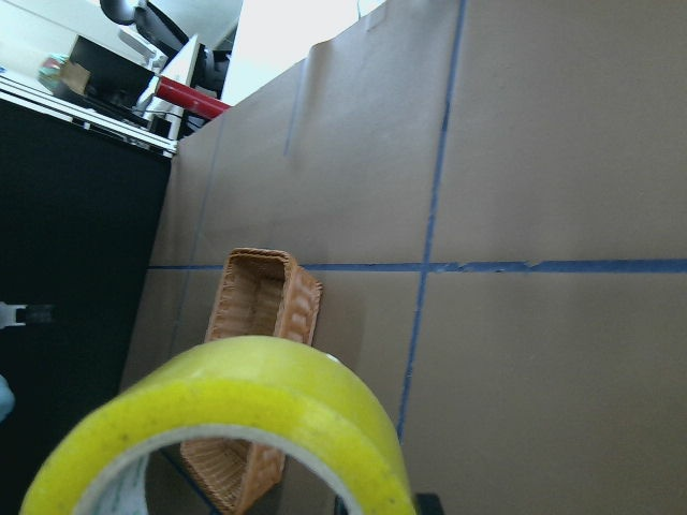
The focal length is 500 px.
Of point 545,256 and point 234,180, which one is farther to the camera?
point 234,180

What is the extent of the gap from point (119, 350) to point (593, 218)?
143.8 centimetres

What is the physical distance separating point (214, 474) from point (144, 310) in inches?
33.95

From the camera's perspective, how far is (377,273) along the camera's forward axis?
0.60 m

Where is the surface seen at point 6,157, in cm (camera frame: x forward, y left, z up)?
(136.7, 93.4, 27.3)

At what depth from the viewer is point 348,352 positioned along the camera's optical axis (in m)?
0.61

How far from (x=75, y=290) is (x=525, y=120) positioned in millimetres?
1379

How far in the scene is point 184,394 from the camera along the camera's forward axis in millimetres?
108

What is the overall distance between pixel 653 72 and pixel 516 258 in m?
0.18

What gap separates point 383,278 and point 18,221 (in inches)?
48.89

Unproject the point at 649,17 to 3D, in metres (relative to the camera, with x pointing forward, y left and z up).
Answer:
(0.396, -0.245, 0.191)

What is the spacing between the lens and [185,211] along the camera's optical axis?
4.455 ft

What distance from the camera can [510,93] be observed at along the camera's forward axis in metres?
0.50

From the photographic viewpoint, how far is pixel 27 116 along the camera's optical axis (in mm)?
1396

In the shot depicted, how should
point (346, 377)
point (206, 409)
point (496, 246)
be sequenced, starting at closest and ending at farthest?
point (206, 409)
point (346, 377)
point (496, 246)

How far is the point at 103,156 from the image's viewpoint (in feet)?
4.92

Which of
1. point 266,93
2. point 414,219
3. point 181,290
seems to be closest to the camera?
point 414,219

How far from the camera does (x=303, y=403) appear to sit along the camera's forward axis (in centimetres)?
11.0

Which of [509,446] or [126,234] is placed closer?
[509,446]

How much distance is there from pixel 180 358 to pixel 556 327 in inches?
13.47

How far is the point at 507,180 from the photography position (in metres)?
0.47

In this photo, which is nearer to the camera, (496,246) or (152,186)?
(496,246)

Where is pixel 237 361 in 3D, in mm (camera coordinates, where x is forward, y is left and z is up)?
(121, 26, -26)
